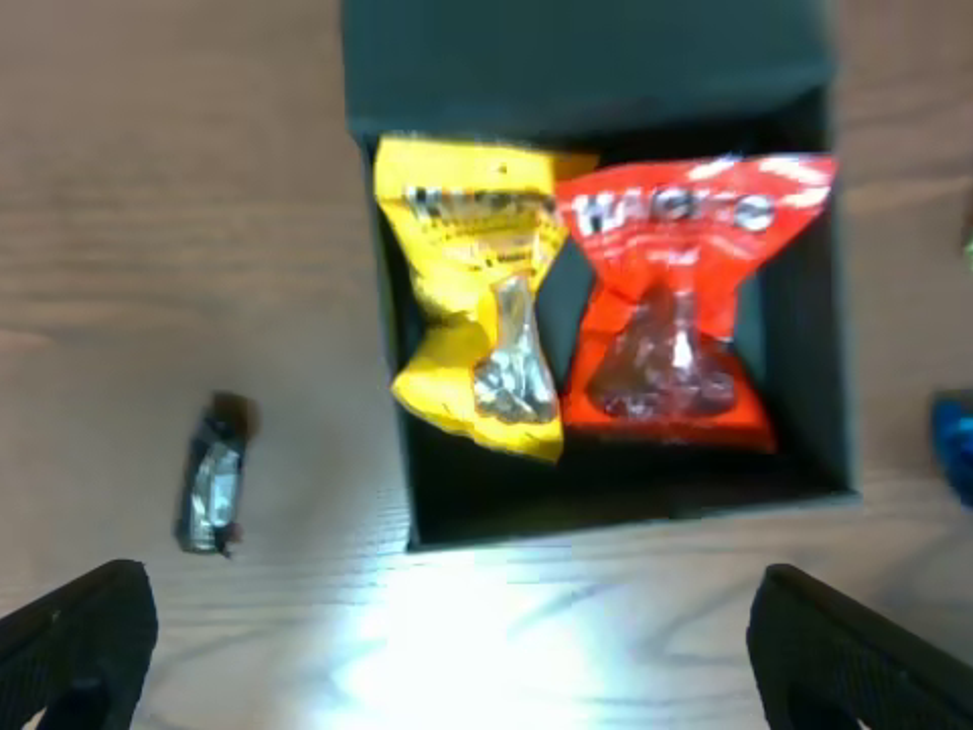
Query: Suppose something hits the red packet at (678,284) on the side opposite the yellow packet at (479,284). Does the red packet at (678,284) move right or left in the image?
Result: left
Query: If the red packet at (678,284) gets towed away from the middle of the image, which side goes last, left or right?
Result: left
